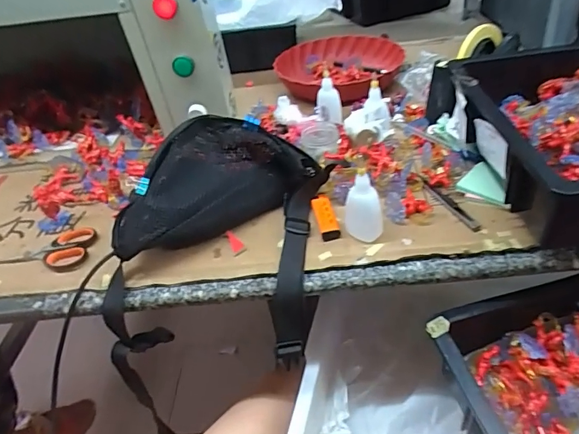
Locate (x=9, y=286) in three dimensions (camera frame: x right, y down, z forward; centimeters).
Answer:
(-33.2, 8.2, 54.5)

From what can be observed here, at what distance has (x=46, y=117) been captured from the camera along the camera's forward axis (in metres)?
0.856

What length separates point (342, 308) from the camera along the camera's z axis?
688 mm

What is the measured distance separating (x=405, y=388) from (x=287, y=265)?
272 millimetres

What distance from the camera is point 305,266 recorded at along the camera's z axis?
1.592 ft

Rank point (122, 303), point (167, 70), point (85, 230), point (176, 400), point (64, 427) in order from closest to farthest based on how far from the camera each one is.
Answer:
point (122, 303)
point (85, 230)
point (167, 70)
point (64, 427)
point (176, 400)

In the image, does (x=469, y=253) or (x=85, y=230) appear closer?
(x=469, y=253)

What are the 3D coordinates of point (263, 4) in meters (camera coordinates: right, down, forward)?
(-0.052, -0.448, 0.919)

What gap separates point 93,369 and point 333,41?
1072 millimetres

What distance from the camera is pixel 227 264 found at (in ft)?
1.653

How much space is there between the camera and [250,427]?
555 millimetres

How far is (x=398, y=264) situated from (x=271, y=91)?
0.578m

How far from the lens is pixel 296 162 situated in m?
0.549

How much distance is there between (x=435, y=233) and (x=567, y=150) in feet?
0.534

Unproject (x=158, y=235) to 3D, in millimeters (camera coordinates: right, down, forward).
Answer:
(-145, 21, 497)

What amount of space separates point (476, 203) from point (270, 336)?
3.045 ft

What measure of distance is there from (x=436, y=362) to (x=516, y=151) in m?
0.339

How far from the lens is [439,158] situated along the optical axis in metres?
0.580

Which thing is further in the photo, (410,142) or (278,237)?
(410,142)

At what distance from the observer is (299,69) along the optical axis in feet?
3.070

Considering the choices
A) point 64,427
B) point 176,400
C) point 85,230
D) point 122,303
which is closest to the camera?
point 122,303

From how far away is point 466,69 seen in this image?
0.580 meters

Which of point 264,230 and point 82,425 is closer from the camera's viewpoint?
point 264,230
